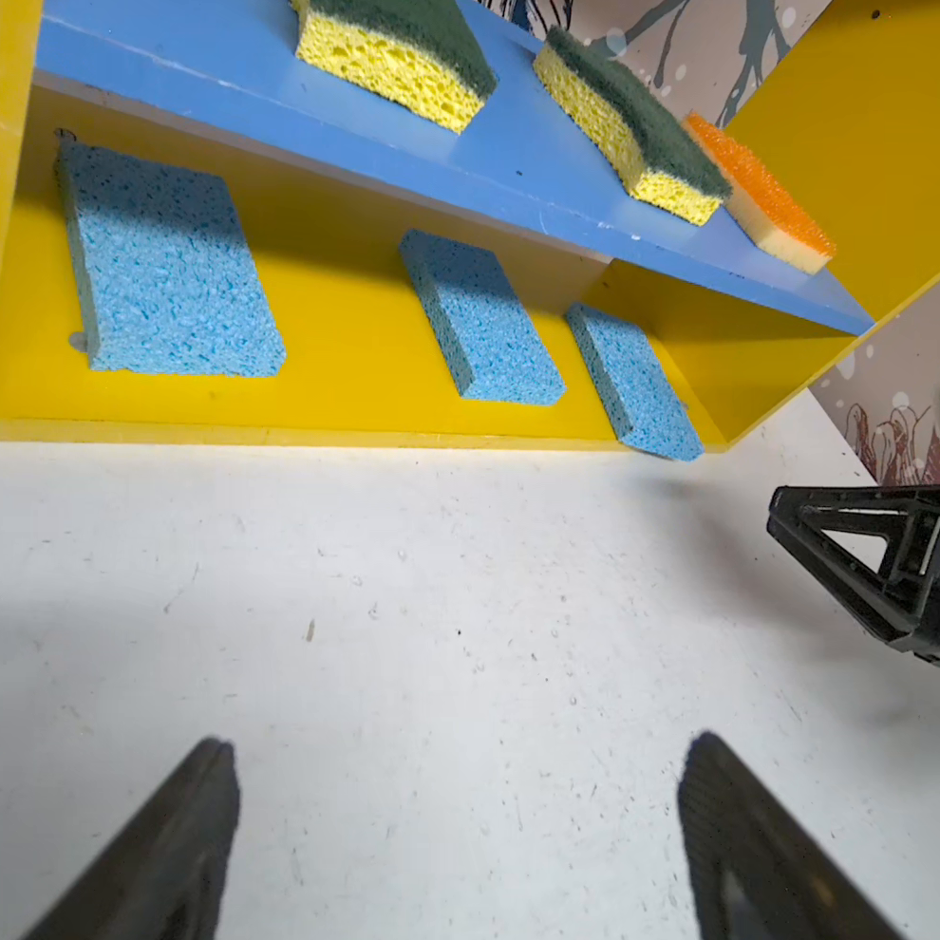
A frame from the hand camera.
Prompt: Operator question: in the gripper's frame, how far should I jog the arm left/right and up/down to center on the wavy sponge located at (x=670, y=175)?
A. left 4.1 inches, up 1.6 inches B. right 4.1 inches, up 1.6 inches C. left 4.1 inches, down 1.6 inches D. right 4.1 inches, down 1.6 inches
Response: B.

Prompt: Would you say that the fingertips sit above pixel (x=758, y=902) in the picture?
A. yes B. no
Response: A.

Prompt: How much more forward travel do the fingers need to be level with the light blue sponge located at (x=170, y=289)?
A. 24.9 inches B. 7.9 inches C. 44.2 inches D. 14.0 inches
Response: B.

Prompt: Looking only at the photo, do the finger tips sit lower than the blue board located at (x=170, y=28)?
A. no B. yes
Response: B.

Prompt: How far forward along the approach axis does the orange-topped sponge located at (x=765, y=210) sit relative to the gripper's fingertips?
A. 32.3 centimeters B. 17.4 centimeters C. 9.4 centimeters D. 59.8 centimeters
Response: A.

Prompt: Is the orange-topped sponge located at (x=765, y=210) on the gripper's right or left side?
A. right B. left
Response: A.

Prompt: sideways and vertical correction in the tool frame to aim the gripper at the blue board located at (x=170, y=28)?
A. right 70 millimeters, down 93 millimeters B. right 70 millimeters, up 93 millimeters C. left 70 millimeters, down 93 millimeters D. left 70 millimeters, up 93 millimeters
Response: D.

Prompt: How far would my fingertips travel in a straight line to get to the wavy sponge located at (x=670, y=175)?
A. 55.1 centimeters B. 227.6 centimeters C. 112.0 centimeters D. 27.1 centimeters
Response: D.

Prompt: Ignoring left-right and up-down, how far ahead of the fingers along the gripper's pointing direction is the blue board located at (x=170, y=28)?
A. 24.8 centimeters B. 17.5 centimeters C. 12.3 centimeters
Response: C.

